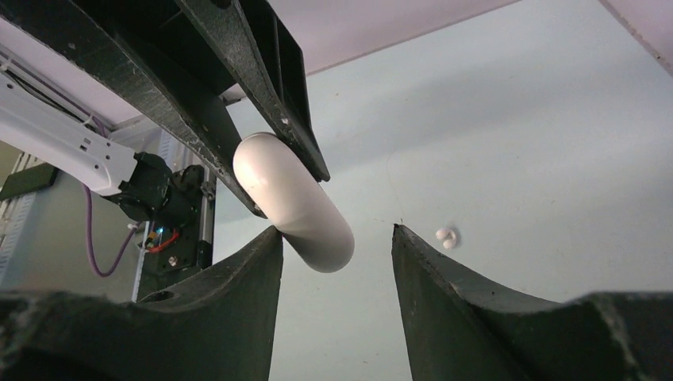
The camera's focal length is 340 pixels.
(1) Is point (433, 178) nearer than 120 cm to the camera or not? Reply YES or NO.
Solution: YES.
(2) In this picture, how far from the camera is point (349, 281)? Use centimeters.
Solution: 46
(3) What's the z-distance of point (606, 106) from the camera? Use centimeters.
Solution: 47
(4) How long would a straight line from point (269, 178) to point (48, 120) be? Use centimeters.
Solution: 41
